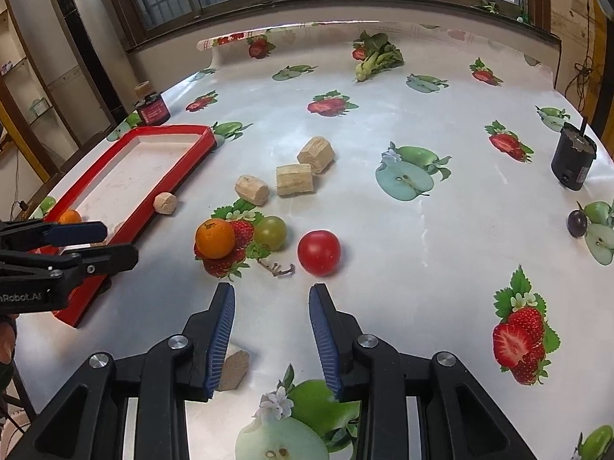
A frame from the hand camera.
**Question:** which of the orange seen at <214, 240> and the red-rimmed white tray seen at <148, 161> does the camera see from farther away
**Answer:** The red-rimmed white tray is deeper.

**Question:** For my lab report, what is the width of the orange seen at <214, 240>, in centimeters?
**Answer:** I'd put it at 3.4 cm.

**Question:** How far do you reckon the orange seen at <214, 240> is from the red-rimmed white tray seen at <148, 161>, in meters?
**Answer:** Looks like 0.242 m.

